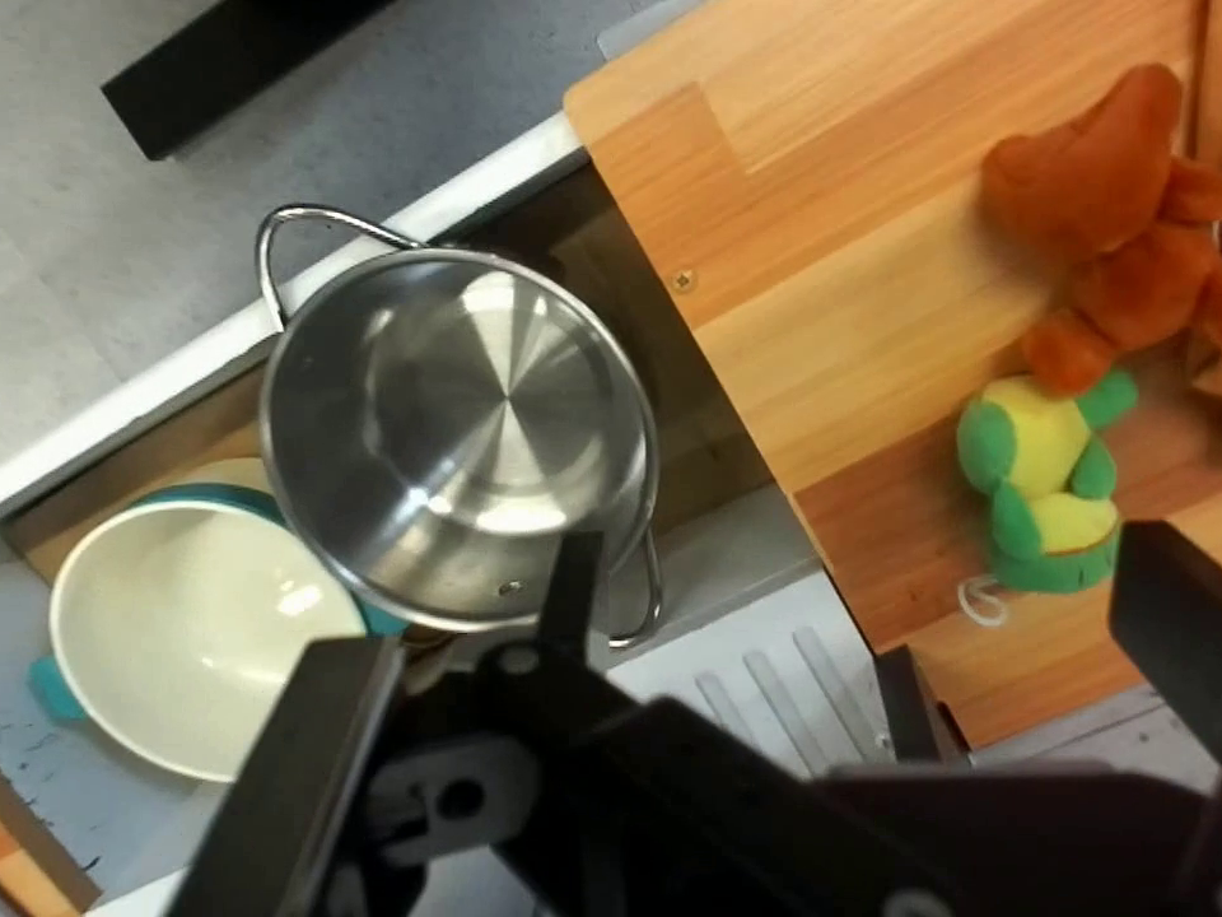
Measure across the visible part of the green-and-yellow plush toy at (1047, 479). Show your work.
Actual size ≈ 5.6 cm
Edges: (1047, 395), (1047, 591)
Size in the image = 591 - 395 = 196 px
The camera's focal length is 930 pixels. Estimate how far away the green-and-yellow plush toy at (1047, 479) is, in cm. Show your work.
Depth = focal length * actual size / size in the image = 930 * 5.6 / 196 = 26.6 cm
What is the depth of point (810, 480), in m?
0.29
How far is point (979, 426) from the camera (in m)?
0.26
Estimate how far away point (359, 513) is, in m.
0.33
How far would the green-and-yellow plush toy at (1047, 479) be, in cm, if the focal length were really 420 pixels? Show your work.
Depth = focal length * actual size / size in the image = 420 * 5.6 / 196 = 12.0 cm
